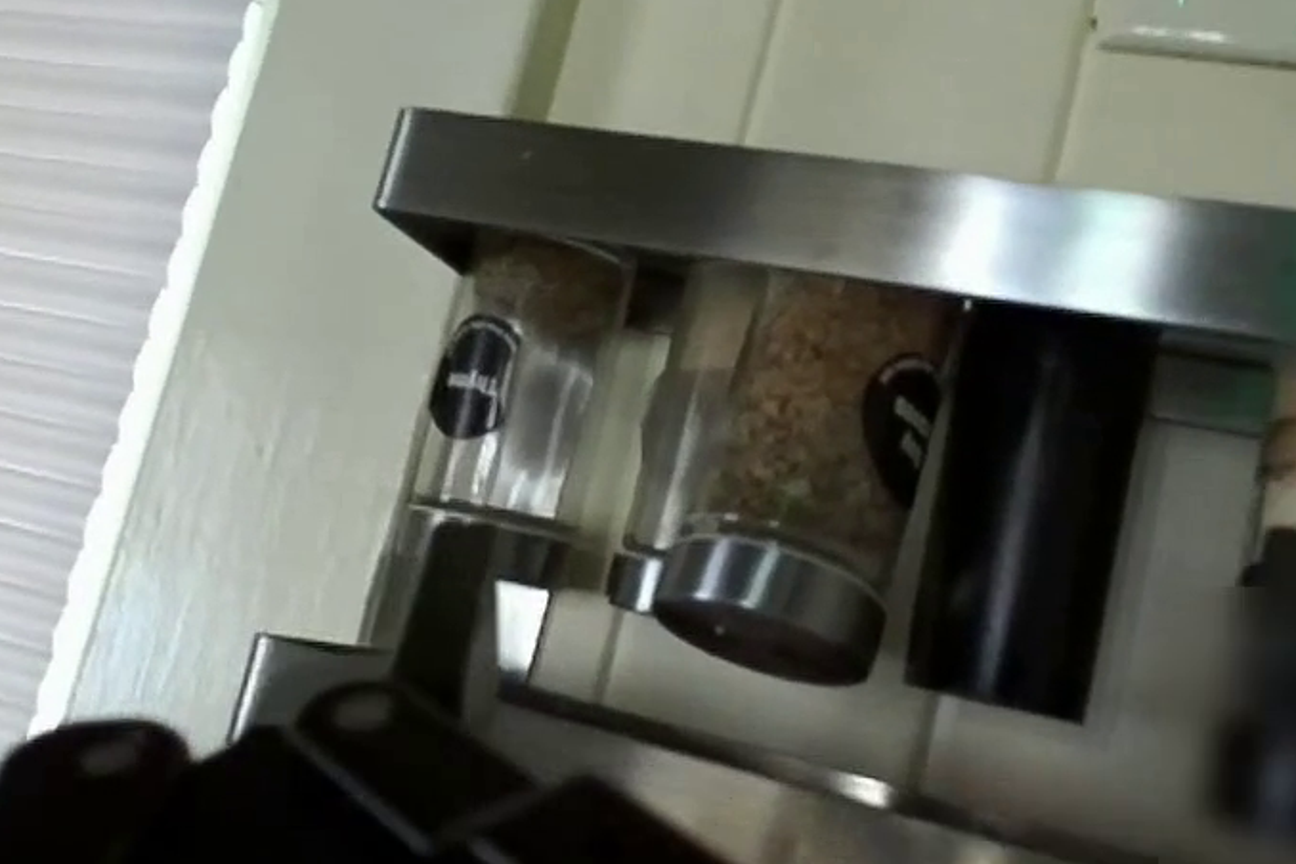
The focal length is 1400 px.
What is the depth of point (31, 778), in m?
0.104
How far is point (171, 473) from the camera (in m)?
0.409
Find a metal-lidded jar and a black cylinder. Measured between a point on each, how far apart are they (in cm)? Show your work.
Metal-lidded jar: at (820, 432), depth ≈ 27.6 cm
Black cylinder: at (1035, 509), depth ≈ 28.8 cm
Gap in the image plane ≈ 4.8 cm
Depth gap = 28.8 − 27.6 = 1.2 cm
Distance = √(gap in the image plane² + depth gap²) = √(4.8² + 1.2²) = 4.9 cm
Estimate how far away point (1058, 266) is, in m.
0.270
